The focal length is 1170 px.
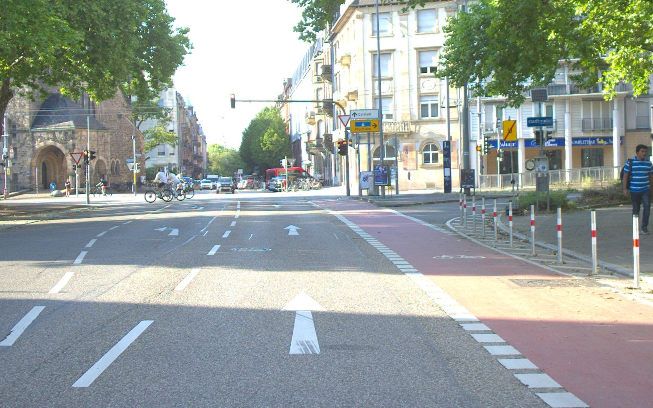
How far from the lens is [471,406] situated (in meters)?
7.51

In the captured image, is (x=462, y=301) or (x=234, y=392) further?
(x=462, y=301)

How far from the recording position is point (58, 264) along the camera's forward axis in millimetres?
18340

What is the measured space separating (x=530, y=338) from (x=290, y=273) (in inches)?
268

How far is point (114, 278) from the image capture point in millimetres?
15988

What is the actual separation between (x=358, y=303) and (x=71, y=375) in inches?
206

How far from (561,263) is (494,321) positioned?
721 centimetres

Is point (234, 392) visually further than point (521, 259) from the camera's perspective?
No

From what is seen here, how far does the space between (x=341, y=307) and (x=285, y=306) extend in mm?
628

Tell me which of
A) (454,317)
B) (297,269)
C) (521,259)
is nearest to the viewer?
(454,317)

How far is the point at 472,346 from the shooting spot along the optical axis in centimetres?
998

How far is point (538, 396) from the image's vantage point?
780cm

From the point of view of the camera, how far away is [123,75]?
233 feet

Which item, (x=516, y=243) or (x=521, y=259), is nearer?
(x=521, y=259)

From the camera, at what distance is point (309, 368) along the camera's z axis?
29.1 ft

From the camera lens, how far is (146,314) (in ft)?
39.5

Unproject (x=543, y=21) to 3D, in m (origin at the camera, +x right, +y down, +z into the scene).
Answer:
(5.20, -4.20, 27.60)

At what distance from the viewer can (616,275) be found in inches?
651

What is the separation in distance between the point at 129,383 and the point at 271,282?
726 cm

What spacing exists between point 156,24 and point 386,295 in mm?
51277

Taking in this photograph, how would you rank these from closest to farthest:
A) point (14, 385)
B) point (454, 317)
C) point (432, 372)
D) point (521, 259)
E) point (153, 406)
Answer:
point (153, 406) < point (14, 385) < point (432, 372) < point (454, 317) < point (521, 259)

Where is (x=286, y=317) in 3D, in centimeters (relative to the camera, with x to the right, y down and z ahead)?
(-38, 119, 1194)

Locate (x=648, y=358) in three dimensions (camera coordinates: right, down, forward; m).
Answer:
(2.59, 1.26, 9.32)
